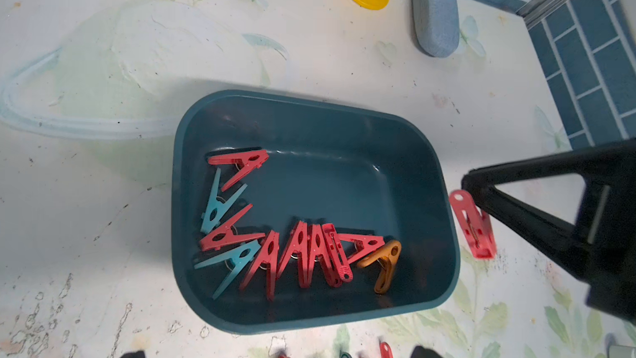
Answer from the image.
<question>how much do we shift the wrist sideways to center the fingers on the red clothespin at 470,226
Report lengths in mm. A rough figure will do. Count right as positive.</question>
<answer>123</answer>
